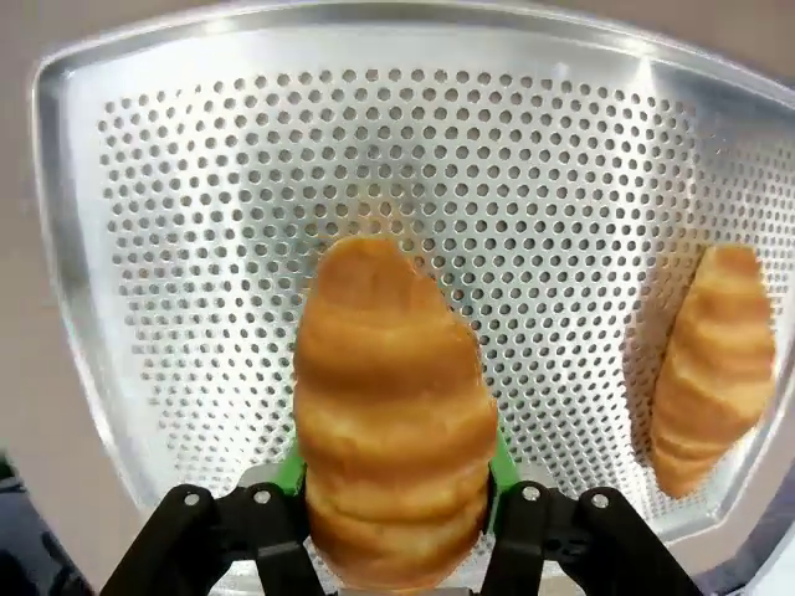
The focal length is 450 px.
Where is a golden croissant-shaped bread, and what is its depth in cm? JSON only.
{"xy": [395, 412], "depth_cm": 9.9}
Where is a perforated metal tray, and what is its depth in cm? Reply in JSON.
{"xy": [555, 160], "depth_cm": 16.0}
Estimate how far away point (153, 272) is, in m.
0.166
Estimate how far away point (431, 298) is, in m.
0.109
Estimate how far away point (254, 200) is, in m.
0.159
